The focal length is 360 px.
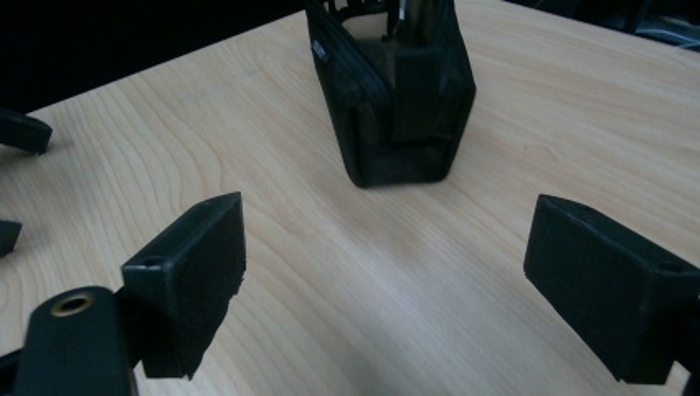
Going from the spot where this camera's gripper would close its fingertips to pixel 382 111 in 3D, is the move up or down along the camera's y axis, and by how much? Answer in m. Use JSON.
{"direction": "up", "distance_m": 0.047}

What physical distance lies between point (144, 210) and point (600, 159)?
10.77 inches

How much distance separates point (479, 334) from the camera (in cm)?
14.9

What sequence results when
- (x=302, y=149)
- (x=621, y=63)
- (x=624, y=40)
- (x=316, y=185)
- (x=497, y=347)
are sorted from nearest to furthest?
1. (x=497, y=347)
2. (x=316, y=185)
3. (x=302, y=149)
4. (x=621, y=63)
5. (x=624, y=40)

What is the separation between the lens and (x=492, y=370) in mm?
140

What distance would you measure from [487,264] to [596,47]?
0.26 meters

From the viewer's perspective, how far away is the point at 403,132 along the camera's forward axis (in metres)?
0.17

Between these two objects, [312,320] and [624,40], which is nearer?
[312,320]

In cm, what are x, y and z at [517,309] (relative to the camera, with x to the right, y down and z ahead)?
(7.3, 4.9, 15.5)

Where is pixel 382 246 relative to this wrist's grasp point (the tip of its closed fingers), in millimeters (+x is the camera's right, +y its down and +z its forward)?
(8, 18, 70)

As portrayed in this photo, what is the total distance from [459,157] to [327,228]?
9.5cm

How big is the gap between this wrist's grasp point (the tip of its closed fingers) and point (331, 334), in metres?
0.07

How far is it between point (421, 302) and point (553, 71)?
23.2cm

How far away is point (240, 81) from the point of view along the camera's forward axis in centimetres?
30.7

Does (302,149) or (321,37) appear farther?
(302,149)

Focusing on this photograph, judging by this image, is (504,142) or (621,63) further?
(621,63)

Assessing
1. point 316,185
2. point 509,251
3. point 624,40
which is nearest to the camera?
point 509,251

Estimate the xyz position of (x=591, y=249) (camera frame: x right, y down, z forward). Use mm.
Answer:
(50, 11, 73)

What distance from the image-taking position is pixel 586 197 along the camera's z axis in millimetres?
195

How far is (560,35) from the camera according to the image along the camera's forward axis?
32.6cm

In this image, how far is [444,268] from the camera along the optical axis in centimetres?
17.2

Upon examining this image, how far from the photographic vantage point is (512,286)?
163 millimetres

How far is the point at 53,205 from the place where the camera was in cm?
22.1

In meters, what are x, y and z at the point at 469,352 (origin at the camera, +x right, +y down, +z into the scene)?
(0.049, 0.063, 0.145)

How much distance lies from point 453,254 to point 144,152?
0.708 feet

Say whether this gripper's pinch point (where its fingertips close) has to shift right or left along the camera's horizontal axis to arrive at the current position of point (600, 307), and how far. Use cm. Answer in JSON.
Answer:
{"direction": "right", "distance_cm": 4.2}

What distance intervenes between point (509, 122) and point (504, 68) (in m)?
0.08
